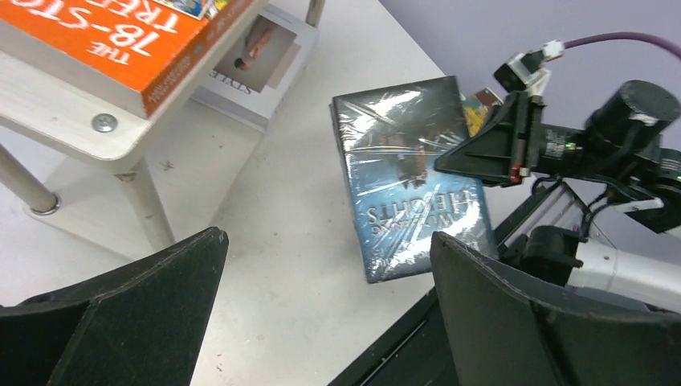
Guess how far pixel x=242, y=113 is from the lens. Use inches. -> It's about 20.6 in away.
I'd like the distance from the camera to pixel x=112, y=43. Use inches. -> About 7.1 in.
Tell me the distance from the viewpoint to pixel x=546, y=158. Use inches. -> Maybe 15.0 in.
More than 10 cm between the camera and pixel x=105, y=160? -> Yes.
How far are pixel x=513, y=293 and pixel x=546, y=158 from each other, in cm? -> My estimate is 36.0 cm.
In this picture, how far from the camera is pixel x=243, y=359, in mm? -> Depth: 468 mm.
